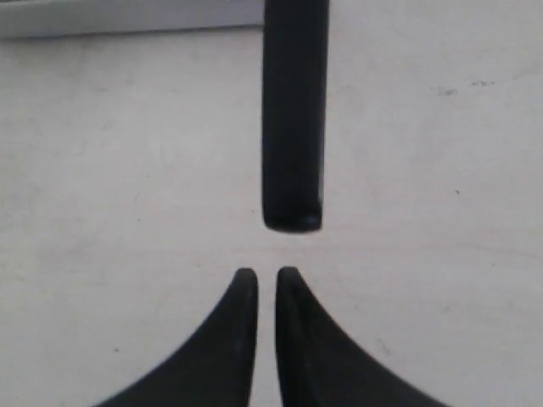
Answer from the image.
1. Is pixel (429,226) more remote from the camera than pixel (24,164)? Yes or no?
No
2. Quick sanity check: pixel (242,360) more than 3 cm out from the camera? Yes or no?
Yes
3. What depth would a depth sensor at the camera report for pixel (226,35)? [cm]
21.7 cm
